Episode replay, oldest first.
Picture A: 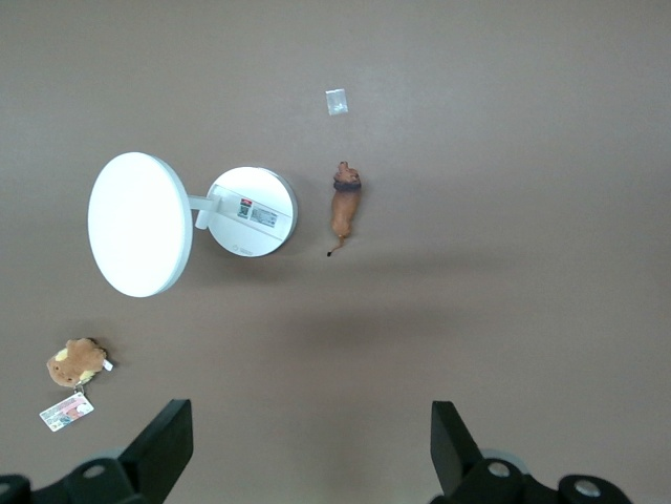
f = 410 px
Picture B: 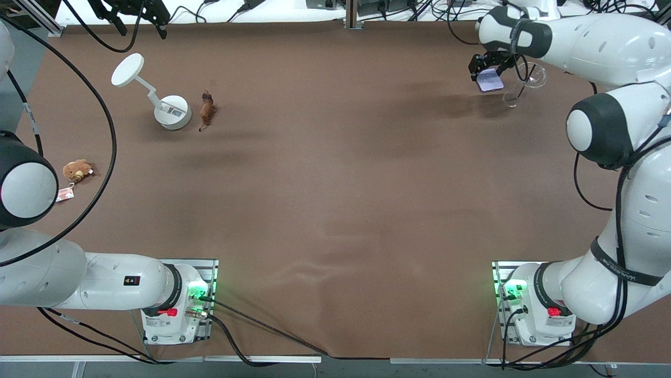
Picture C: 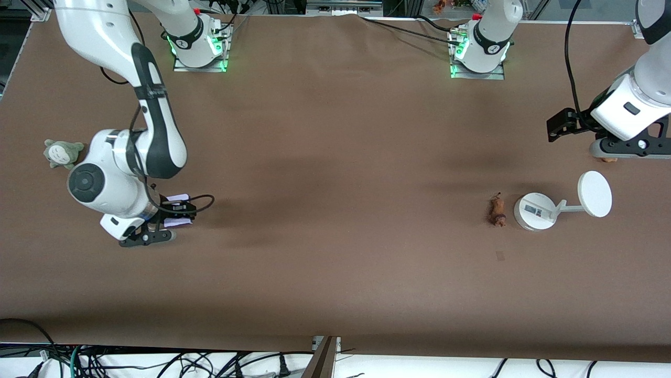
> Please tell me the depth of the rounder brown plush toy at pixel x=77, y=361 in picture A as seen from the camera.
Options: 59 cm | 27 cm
59 cm
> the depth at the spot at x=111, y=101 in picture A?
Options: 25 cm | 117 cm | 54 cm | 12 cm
54 cm
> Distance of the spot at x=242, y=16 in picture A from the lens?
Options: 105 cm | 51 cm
51 cm
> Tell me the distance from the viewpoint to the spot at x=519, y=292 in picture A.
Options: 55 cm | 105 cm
55 cm
